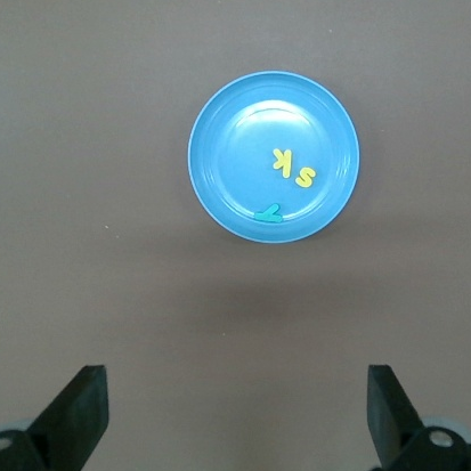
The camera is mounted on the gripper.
Q: Distance, please: fingertips to the blue plate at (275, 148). I need it in m.
A: 0.383 m
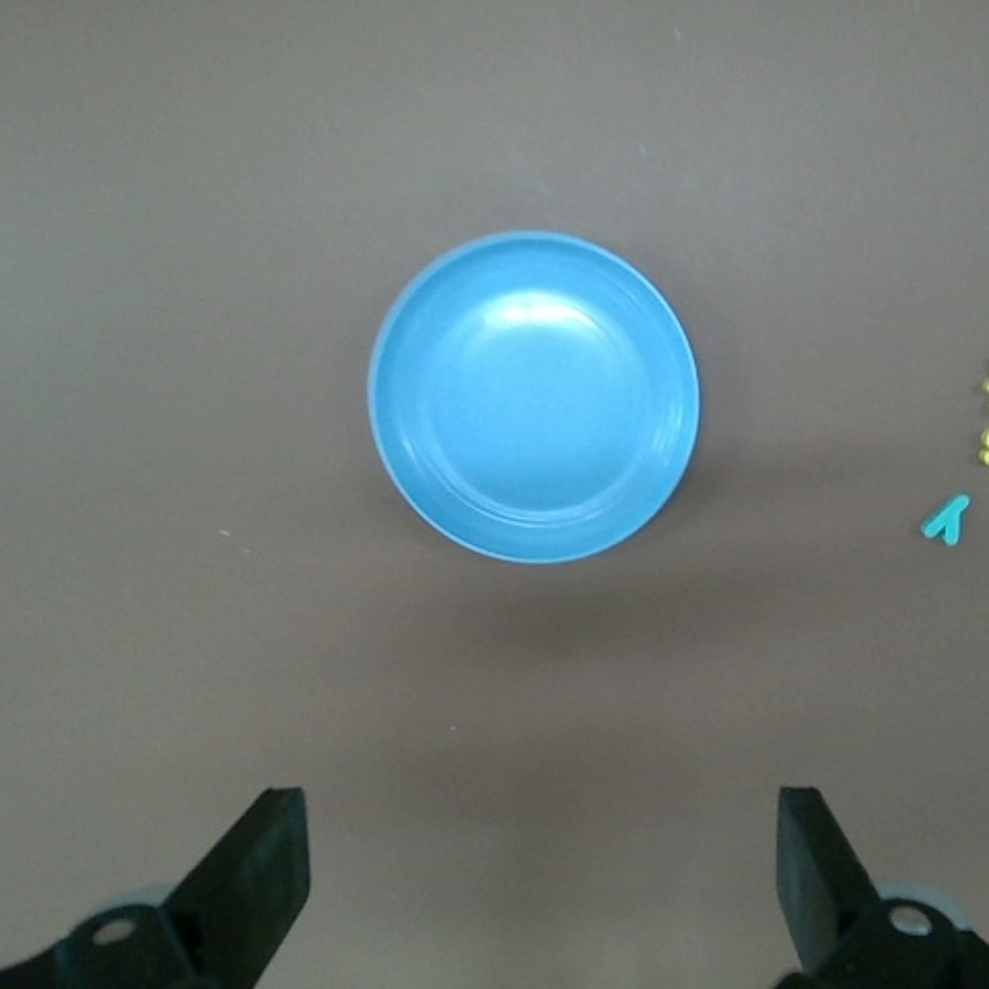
Q: Distance, please: fingertips to the blue plate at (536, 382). I need it in m.
A: 0.355 m
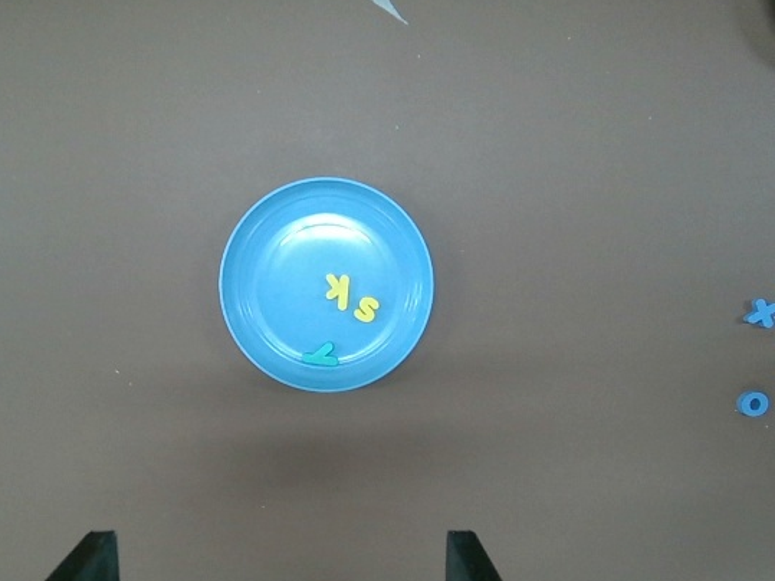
Q: Distance, please: fingertips to the blue plate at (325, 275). I need it in m.
A: 0.382 m
